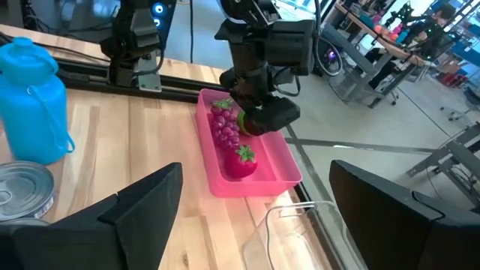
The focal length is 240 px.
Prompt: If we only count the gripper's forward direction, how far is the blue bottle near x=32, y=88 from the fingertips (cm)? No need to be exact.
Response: 19 centimeters ahead.

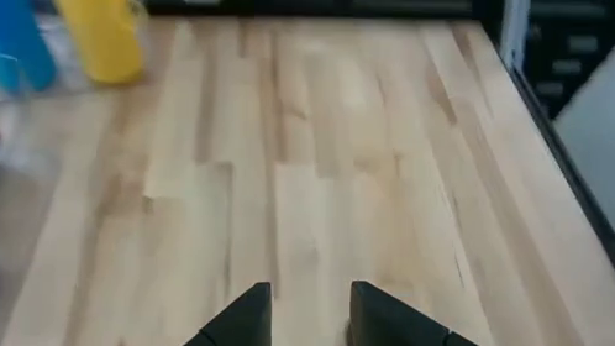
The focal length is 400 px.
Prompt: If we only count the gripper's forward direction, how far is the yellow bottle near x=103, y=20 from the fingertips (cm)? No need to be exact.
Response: 37 centimeters ahead.

